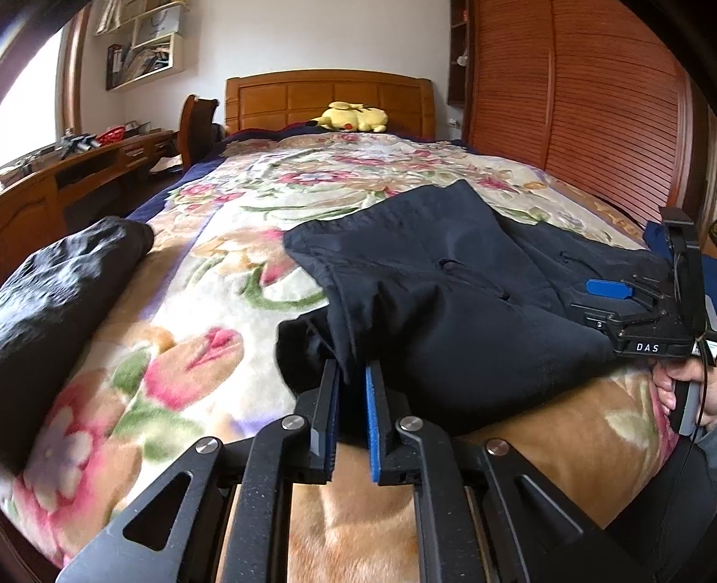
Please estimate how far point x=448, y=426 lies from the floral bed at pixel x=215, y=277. 25.7 centimetres.
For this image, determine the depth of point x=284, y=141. 126.7 centimetres.
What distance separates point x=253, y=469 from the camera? 5.3 centimetres.
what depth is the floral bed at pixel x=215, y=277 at 27.0 centimetres.
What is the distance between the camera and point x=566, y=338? 14.4 centimetres.
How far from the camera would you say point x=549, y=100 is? 82.2 centimetres.
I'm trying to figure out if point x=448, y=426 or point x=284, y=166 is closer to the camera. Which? Point x=448, y=426.
